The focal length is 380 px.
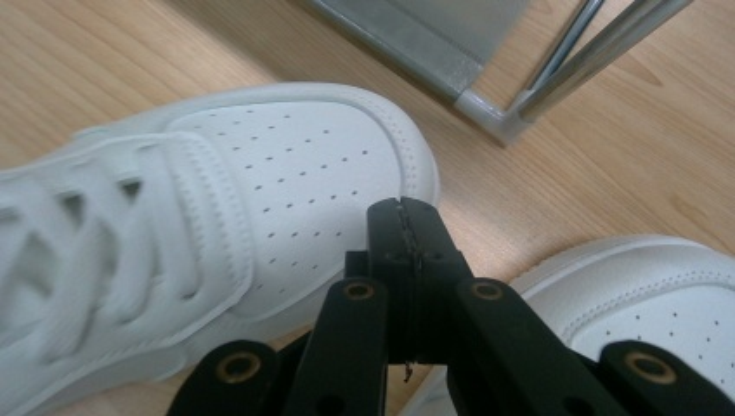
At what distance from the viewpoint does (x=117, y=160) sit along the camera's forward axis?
0.104 metres

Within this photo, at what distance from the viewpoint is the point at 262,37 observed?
0.639 feet

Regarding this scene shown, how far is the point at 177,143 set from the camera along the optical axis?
0.117m

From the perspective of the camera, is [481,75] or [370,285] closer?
[370,285]

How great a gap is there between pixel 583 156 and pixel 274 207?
164 mm

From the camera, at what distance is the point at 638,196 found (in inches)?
7.64

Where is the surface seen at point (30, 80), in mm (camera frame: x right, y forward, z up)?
(-165, 184, 62)

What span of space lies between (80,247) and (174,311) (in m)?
0.029

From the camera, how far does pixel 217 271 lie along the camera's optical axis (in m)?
0.109

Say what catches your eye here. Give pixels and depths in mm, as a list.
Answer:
- shoe rack (507, 118): 179 mm
- laced sneaker (215, 215): 111 mm

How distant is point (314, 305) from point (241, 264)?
0.025 meters

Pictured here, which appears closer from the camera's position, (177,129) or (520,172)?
(177,129)

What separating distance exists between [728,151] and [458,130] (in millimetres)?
148

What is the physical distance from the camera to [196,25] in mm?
194

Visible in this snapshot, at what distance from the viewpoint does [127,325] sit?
0.104m

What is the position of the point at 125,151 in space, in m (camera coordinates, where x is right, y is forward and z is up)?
(-0.071, 0.110, 0.016)

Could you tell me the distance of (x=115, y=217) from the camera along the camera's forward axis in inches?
4.02

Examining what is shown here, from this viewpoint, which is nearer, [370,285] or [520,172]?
[370,285]
